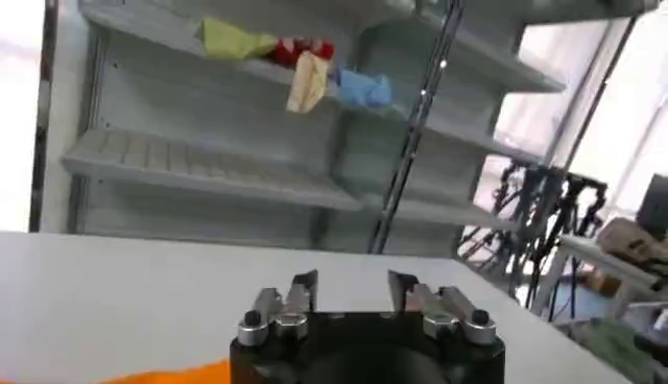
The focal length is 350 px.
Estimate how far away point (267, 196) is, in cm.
109.3
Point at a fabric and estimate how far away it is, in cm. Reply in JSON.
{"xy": [231, 44], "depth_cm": 88.3}
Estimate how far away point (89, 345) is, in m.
0.284
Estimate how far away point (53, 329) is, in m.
0.289
